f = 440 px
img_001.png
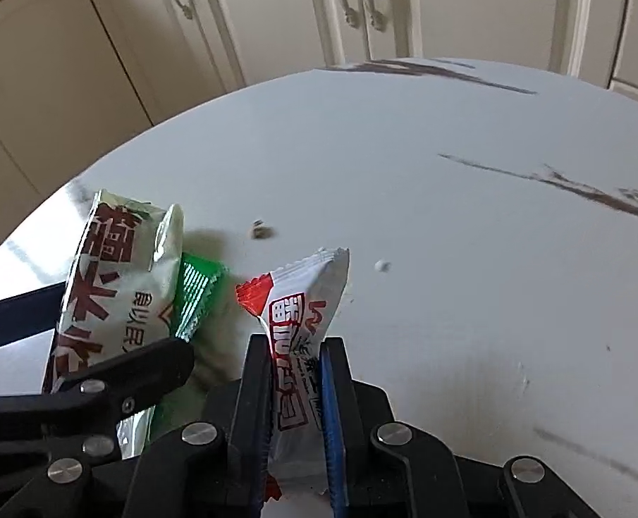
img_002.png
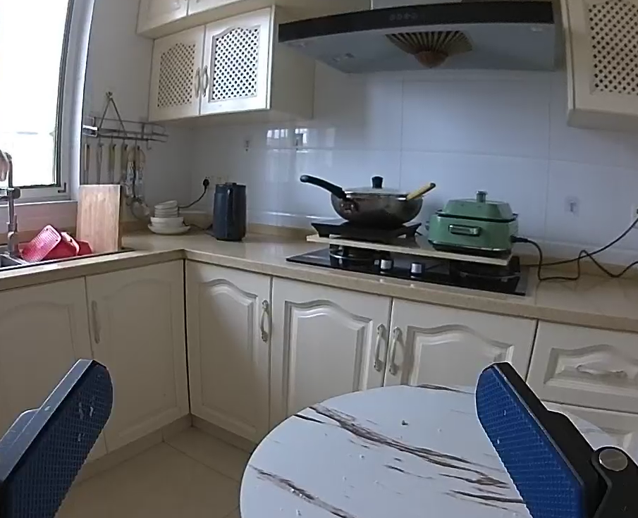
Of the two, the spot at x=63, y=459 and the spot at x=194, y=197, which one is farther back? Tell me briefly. The spot at x=194, y=197 is deeper.
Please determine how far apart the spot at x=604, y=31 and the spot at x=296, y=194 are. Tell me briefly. Roughly 55.5 in in a straight line.
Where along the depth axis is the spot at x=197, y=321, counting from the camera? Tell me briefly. It's 62.4 in away.
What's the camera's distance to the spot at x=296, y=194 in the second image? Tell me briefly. Approximately 75.7 in.
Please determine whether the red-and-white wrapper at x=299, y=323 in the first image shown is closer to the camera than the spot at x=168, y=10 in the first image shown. Yep
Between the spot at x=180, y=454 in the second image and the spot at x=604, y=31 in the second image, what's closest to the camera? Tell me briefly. It looks like the spot at x=604, y=31 in the second image is nearer.
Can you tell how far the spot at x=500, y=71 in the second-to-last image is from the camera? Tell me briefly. 9.4 in, roughly.
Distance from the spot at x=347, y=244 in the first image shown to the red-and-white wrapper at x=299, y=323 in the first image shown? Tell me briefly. They're about 3.1 in apart.
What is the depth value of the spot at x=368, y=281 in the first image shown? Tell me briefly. Estimated at 6.8 in.
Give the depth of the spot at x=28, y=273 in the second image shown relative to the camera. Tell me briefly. Around 39.6 in.
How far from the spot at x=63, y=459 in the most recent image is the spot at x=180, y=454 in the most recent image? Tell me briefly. Around 65.1 in.
